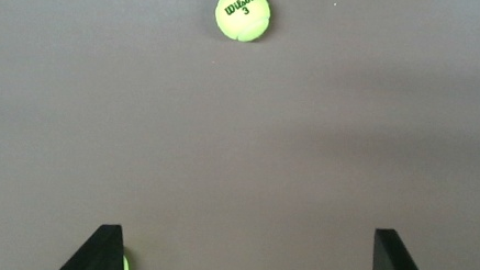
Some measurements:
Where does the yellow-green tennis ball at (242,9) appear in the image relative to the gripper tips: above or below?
above
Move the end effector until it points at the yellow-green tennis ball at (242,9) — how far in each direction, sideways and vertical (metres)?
left: 0.031; up: 0.130
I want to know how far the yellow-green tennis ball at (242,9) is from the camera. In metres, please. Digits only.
0.516
